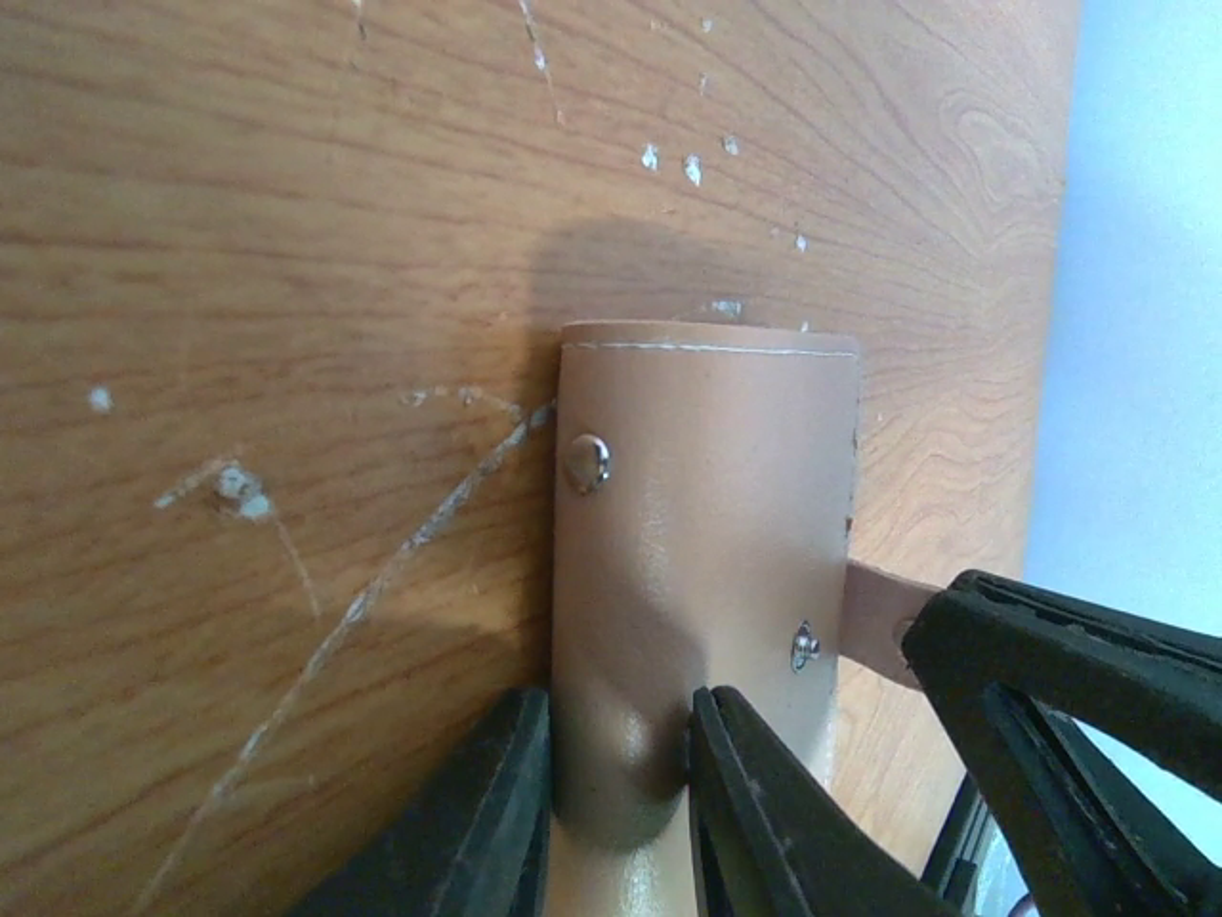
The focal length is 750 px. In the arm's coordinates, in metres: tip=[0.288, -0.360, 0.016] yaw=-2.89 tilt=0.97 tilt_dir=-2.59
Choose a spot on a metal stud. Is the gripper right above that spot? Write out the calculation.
Metal stud: pixel (587, 457)
Where the gripper would land: (615, 734)
Offset right in the picture ≈ -0.005 m
Offset up in the picture ≈ 0.036 m
Picture right, in the arm's axes = (cos(yaw), sin(yaw)) = (cos(-2.89), sin(-2.89)) = (-0.969, -0.249)
Picture up, in the arm's axes = (-sin(yaw), cos(yaw)) = (0.249, -0.969)
Move = offset right × picture right + offset up × picture up = -0.005 × (-0.969, -0.249) + 0.036 × (0.249, -0.969) = (0.014, -0.034) m
New position = tip + move = (0.288, -0.360) + (0.014, -0.034) = (0.302, -0.394) m
Distance to move = √(0.014² + (-0.034)²) = 0.037 m
Lined up (within 0.02 m)? 0.037 ≥ 0.02, so no
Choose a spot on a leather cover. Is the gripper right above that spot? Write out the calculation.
Leather cover: pixel (711, 543)
Where the gripper would land: (615, 734)
Offset right in the picture ≈ 0.009 m
Offset up in the picture ≈ 0.024 m
Picture right, in the arm's axes = (cos(yaw), sin(yaw)) = (cos(-2.89), sin(-2.89)) = (-0.969, -0.249)
Picture up, in the arm's axes = (-sin(yaw), cos(yaw)) = (0.249, -0.969)
Move = offset right × picture right + offset up × picture up = 0.009 × (-0.969, -0.249) + 0.024 × (0.249, -0.969) = (-0.003, -0.025) m
New position = tip + move = (0.288, -0.360) + (-0.003, -0.025) = (0.285, -0.385) m
Distance to move = √((-0.003)² + (-0.025)²) = 0.025 m
Lined up (within 0.02 m)? 0.025 ≥ 0.02, so no
